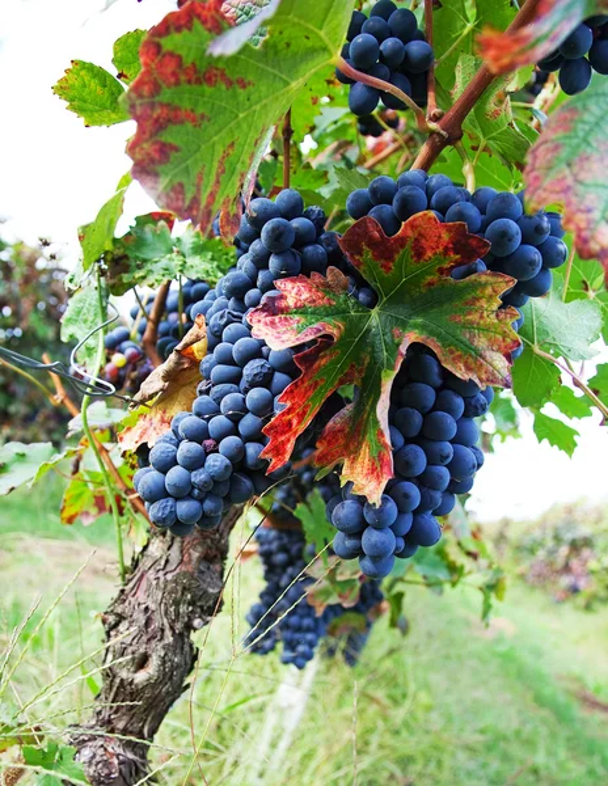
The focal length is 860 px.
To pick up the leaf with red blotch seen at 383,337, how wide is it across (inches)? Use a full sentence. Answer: To fit around the leaf with red blotch seen at 383,337, the fingers should spread 5.7 inches.
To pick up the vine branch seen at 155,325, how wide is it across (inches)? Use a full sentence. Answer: To fit around the vine branch seen at 155,325, the fingers should spread 0.3 inches.
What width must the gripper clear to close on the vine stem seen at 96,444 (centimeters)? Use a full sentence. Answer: The real-world width of the vine stem seen at 96,444 is close to 0.3 centimeters.
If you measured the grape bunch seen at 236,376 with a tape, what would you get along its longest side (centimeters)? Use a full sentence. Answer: In the real world, the longest dimension of the grape bunch seen at 236,376 is about 17.9 centimeters.
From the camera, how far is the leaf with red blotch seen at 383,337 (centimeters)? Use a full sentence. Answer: The leaf with red blotch seen at 383,337 has a depth from the camera of 41.7 centimeters.
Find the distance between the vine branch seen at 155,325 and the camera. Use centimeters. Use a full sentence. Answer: The depth of the vine branch seen at 155,325 is 59.2 centimeters.
